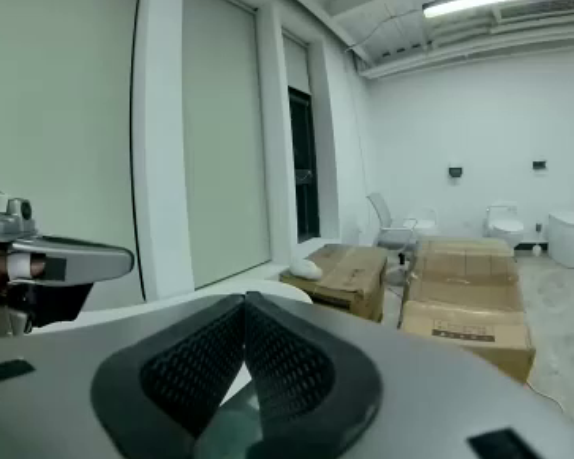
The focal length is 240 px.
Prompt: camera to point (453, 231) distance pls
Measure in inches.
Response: Depth: 120.1 inches.

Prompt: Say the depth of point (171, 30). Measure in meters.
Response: 0.867 meters or so.

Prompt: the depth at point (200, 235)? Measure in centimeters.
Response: 137.4 centimeters or so.

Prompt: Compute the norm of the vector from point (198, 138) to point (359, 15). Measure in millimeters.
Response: My estimate is 2351 millimeters.

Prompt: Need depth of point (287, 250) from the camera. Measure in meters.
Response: Its depth is about 1.793 meters.

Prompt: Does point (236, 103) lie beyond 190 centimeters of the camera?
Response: No.

